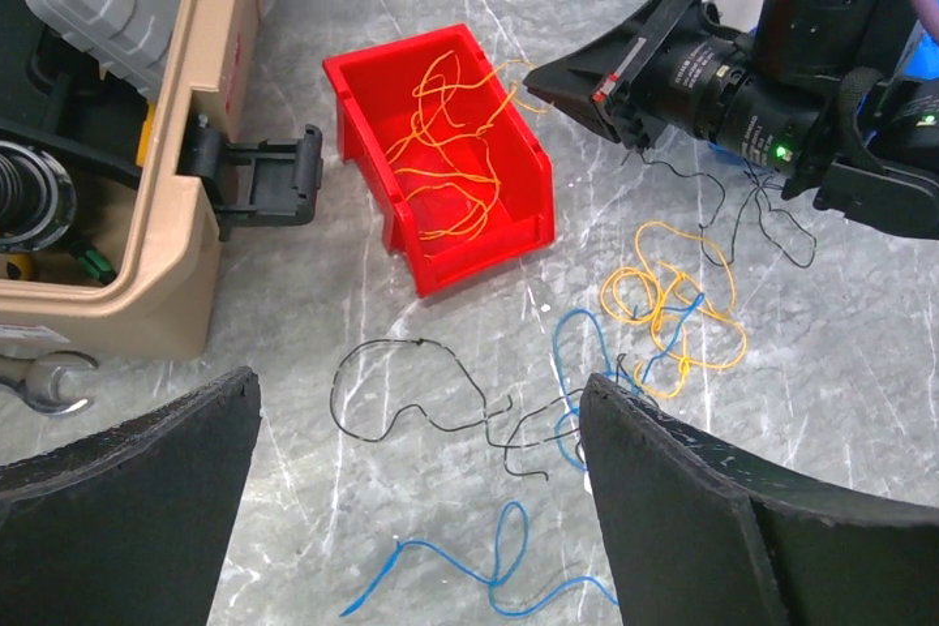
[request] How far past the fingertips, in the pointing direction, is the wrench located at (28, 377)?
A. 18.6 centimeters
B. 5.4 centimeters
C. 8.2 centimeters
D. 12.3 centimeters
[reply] D
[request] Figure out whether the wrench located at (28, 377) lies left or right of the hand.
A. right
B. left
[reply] B
